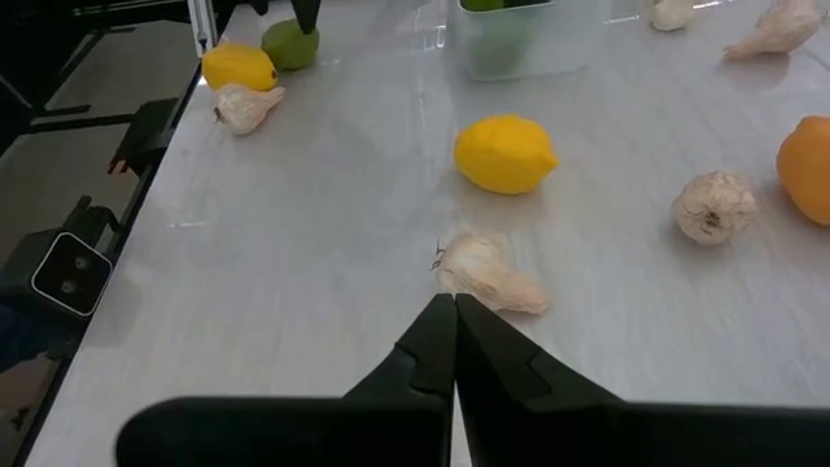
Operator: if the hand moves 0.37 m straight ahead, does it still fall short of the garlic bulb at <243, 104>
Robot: Nope
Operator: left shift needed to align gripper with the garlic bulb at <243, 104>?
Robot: Yep
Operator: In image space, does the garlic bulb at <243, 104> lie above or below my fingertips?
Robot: Above
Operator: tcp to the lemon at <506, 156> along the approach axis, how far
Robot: ~0.174 m
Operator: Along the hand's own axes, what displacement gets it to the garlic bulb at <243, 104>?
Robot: Left by 0.155 m, up by 0.036 m, forward by 0.265 m
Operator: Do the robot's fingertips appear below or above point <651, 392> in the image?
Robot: Above
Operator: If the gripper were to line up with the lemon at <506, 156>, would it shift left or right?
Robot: Right
